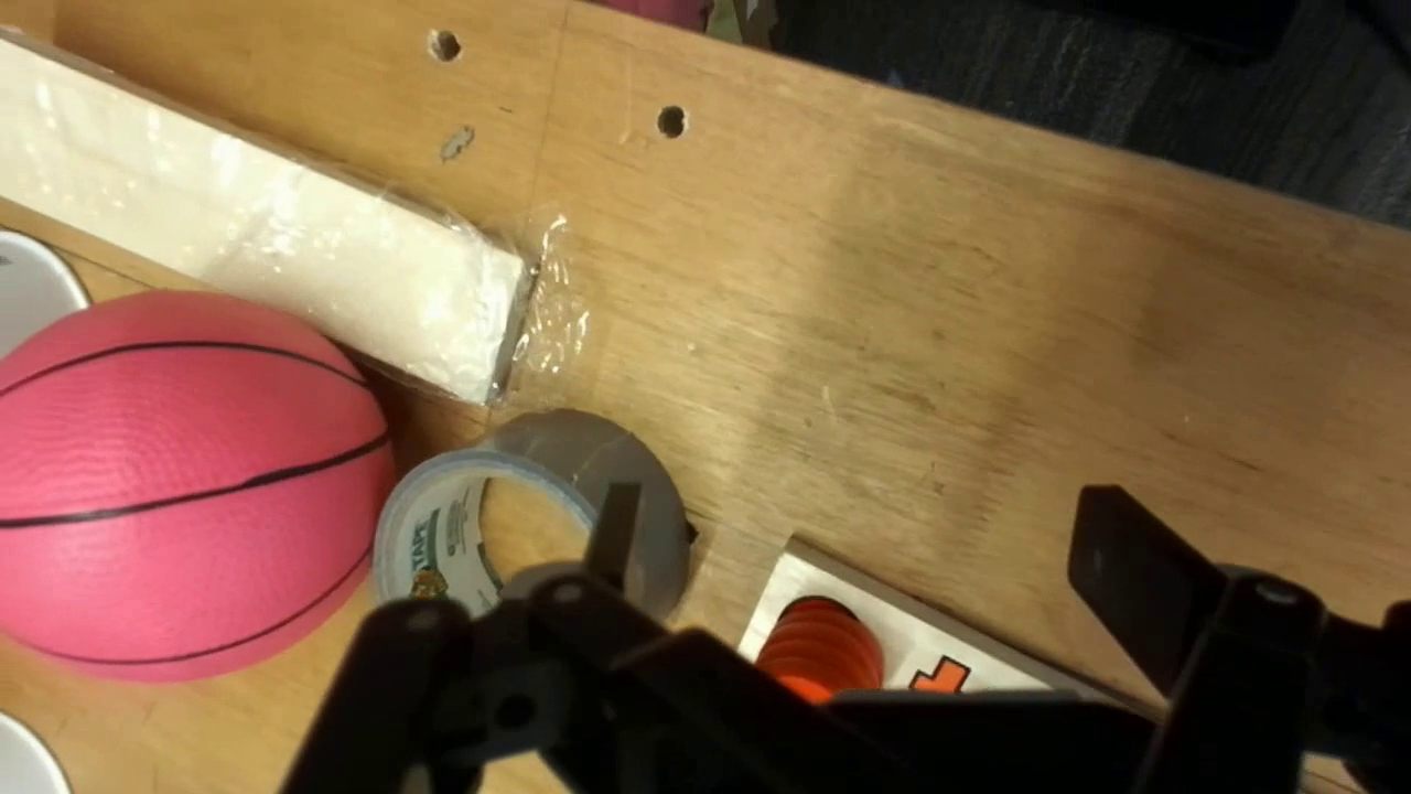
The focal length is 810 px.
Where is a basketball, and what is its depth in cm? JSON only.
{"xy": [198, 455], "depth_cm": 21.0}
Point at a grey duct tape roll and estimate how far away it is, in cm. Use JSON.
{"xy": [570, 453], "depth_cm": 24.5}
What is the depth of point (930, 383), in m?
0.237
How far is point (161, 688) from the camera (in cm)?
38.2
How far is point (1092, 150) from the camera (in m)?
0.209
